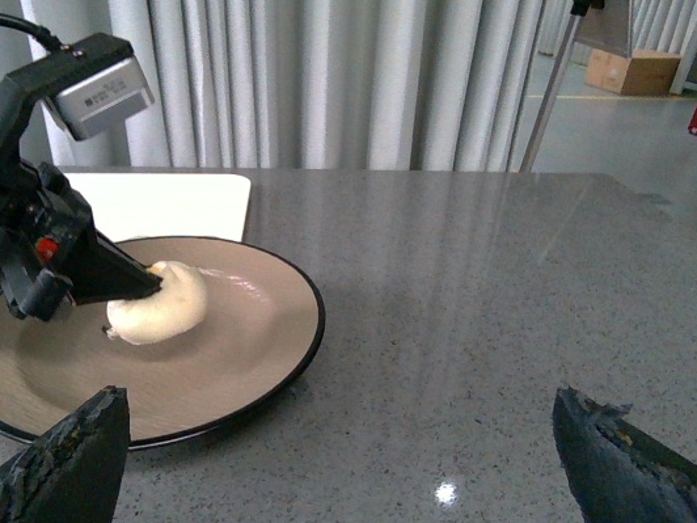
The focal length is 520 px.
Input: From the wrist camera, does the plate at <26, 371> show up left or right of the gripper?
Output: left
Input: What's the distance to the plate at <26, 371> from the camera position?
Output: 30.4 centimetres
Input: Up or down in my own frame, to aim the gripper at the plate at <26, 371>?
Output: down
